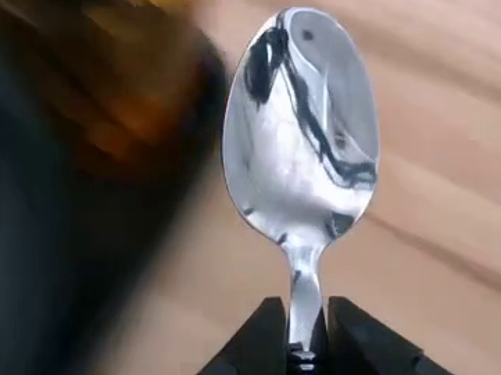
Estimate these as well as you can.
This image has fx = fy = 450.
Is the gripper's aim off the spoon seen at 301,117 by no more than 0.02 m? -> no
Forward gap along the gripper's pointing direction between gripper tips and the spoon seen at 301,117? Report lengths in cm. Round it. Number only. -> 2
